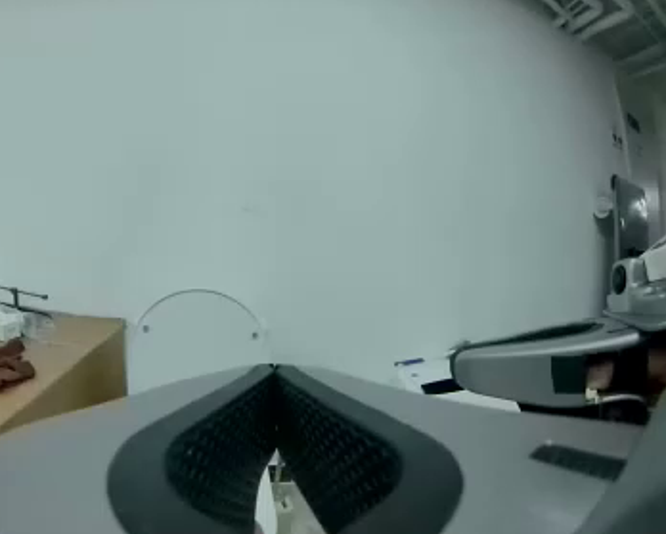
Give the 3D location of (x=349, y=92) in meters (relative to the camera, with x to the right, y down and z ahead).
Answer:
(0.080, -0.640, 0.966)

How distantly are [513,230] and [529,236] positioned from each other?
0.123 metres

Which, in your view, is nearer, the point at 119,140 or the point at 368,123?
the point at 119,140

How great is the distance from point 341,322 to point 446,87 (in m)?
1.076

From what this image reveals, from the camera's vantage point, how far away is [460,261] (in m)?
1.192

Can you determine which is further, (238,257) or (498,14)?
(498,14)

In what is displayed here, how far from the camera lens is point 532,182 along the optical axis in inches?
52.03

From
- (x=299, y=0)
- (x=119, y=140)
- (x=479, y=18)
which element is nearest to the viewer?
(x=119, y=140)

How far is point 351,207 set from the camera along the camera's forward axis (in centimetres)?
100.9

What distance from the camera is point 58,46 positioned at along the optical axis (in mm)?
577

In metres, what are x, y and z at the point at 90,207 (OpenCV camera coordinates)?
(-0.777, -0.175, 0.721)

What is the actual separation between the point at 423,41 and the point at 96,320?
66.90 inches

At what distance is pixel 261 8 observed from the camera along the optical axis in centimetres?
81.8

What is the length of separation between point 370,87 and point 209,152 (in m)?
0.659

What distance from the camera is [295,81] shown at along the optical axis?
896 millimetres

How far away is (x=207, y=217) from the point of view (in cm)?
85.6

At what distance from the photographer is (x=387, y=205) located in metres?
1.055

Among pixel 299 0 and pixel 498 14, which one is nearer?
pixel 299 0

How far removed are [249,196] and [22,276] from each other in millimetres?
871

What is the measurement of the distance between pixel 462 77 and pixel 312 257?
1066mm

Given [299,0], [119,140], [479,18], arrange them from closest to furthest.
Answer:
[119,140]
[299,0]
[479,18]

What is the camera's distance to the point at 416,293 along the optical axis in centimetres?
113.2

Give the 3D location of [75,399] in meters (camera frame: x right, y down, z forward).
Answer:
(-0.563, 0.330, 0.484)
